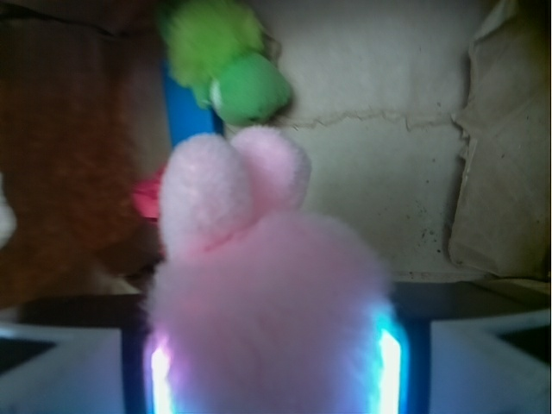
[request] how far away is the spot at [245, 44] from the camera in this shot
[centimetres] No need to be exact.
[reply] 13
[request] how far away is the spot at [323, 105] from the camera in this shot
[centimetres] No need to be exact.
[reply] 16
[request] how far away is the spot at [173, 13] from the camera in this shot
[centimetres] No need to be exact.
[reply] 13
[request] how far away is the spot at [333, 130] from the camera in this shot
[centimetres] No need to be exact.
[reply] 16
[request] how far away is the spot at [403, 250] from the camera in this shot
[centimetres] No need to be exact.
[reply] 16
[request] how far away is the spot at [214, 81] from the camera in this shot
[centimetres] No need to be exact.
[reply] 13
